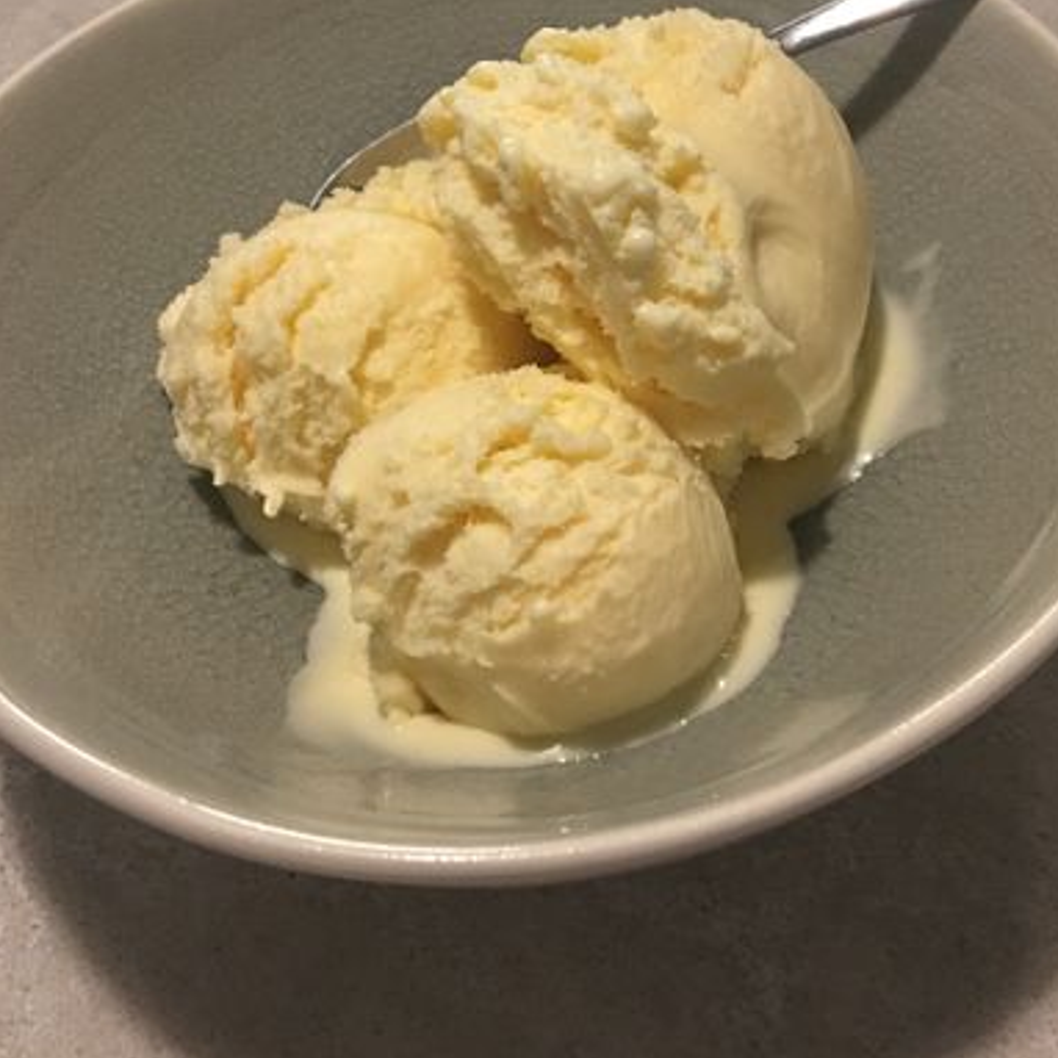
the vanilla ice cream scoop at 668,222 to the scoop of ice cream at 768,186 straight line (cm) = 2.1
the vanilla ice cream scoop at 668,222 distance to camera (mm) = 289
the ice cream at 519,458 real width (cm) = 10.0
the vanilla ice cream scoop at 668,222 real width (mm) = 59
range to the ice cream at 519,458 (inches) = 11.3
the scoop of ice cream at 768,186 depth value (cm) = 30.4
